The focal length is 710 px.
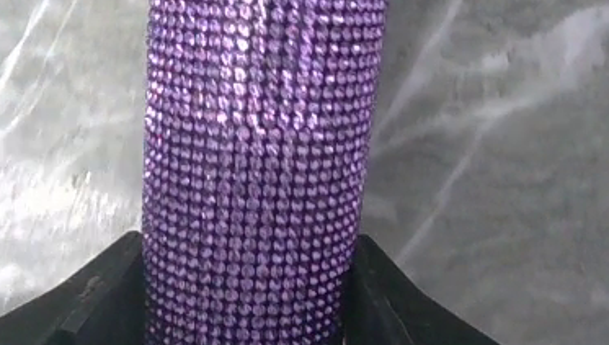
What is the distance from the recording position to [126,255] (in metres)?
0.121

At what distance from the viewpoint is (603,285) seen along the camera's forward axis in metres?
0.168

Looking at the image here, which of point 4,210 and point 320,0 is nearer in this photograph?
point 320,0

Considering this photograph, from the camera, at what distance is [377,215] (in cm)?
16.2

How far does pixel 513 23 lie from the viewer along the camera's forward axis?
0.150 metres

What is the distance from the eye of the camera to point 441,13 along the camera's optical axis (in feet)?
0.490

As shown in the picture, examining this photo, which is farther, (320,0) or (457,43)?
(457,43)

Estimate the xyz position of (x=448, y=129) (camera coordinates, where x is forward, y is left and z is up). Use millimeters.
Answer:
(157, -31, 9)

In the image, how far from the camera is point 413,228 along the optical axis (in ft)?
0.536

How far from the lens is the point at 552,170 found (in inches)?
6.29

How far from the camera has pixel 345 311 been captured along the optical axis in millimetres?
124

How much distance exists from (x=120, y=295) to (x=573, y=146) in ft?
0.340

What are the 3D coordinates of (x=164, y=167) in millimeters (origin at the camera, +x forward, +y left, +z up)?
(114, 23, 1)

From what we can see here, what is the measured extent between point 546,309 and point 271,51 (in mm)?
103

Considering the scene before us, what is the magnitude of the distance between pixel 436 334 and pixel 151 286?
5.2 cm

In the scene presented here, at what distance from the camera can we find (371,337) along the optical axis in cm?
8.9

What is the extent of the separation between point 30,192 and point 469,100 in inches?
3.97

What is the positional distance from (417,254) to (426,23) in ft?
0.172

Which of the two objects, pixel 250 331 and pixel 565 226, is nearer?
pixel 250 331

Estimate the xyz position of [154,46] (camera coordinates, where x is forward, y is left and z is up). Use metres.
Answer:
(0.114, 0.024, 0.020)

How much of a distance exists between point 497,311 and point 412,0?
0.075 meters
